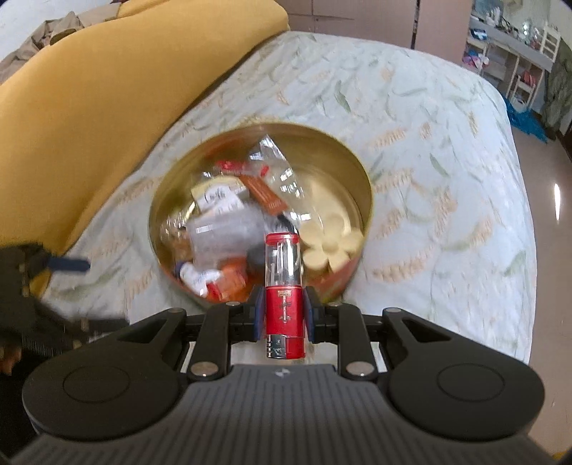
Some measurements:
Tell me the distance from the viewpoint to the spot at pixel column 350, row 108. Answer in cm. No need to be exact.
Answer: That's 50 cm.
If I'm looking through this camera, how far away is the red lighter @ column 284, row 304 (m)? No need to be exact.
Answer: Depth: 0.12 m.
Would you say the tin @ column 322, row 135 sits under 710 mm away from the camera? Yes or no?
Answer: yes
